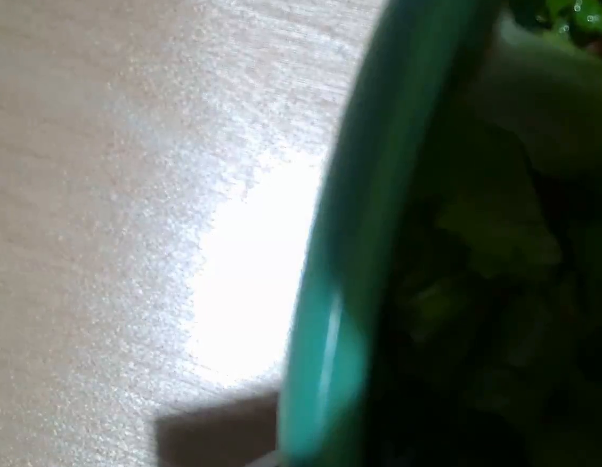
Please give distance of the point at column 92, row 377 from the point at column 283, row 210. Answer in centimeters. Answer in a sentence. The straight-line distance between the point at column 92, row 377 and the point at column 283, row 210 is 6.7 centimeters.
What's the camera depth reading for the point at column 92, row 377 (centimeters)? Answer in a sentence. The range from the camera to the point at column 92, row 377 is 13.5 centimeters.
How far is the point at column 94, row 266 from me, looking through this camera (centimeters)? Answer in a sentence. The depth of the point at column 94, row 266 is 13.5 centimeters.
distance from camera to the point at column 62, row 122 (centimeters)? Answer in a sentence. The point at column 62, row 122 lies at roughly 13.7 centimeters from the camera.
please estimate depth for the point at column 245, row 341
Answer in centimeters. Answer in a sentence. The point at column 245, row 341 has a depth from the camera of 13.0 centimeters.
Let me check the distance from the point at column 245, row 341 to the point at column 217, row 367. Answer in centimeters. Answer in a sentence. The straight-line distance between the point at column 245, row 341 and the point at column 217, row 367 is 1.0 centimeters.
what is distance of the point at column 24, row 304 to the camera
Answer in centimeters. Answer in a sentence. From where the picture was taken, the point at column 24, row 304 is about 13.8 centimeters away.
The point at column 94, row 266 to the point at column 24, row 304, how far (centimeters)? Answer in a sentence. A straight line from the point at column 94, row 266 to the point at column 24, row 304 would be 2.3 centimeters long.
